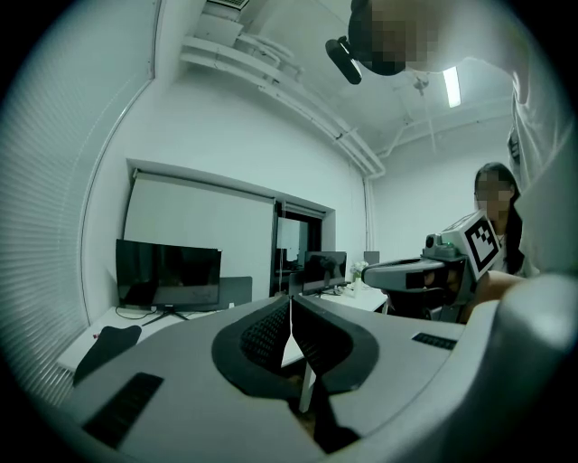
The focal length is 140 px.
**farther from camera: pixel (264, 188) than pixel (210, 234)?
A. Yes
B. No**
A.

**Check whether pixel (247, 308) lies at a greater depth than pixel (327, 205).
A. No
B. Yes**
A.

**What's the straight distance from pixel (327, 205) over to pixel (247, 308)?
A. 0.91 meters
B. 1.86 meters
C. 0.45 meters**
B.

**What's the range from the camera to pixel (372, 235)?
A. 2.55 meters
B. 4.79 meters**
A.

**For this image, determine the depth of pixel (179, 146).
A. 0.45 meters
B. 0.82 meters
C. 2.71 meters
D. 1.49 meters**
B.

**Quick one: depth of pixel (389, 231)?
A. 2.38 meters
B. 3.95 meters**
A.

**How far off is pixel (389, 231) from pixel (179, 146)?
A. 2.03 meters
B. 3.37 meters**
B.

